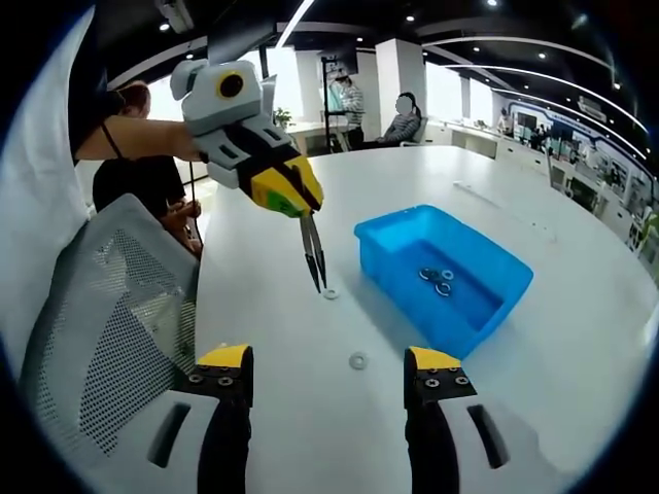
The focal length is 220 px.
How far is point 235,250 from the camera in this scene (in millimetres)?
302

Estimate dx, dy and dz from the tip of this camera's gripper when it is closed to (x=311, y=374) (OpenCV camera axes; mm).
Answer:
(-20, 36, 28)

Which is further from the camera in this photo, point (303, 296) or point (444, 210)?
point (444, 210)

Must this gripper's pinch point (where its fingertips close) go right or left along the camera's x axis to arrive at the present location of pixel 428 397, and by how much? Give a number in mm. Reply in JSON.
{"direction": "right", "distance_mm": 31}

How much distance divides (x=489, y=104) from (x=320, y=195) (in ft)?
21.737

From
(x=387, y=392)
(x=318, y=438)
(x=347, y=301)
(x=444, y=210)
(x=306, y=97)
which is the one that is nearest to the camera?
(x=318, y=438)

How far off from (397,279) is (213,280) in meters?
0.222

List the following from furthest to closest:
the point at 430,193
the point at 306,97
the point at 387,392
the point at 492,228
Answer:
the point at 306,97 → the point at 430,193 → the point at 492,228 → the point at 387,392

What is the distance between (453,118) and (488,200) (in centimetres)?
533.0

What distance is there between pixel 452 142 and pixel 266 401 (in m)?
3.462

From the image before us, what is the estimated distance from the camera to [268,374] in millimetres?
153

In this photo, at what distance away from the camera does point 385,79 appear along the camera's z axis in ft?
10.624

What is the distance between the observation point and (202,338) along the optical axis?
180 mm

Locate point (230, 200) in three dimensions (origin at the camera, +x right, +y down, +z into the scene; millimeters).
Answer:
(-246, -126, 479)

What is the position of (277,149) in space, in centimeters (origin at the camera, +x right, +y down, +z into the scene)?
(-4.5, -8.6, 16.5)

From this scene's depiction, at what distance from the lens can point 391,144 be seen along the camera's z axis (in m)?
2.107

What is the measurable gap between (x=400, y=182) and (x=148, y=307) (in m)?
0.528

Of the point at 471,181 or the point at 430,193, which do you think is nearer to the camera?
the point at 430,193

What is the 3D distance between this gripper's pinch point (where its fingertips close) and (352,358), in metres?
0.047

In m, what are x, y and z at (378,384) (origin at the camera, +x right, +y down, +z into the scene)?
(0.036, 0.101, 0.142)

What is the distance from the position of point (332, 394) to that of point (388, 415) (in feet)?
0.150

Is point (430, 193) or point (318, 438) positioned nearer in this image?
point (318, 438)

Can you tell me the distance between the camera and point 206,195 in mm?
2762

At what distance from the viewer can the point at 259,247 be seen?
0.303m

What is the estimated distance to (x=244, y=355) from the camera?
93 millimetres

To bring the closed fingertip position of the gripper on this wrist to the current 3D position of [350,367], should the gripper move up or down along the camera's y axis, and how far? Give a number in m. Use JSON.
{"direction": "down", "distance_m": 0.031}

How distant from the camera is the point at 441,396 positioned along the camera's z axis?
5.8 centimetres
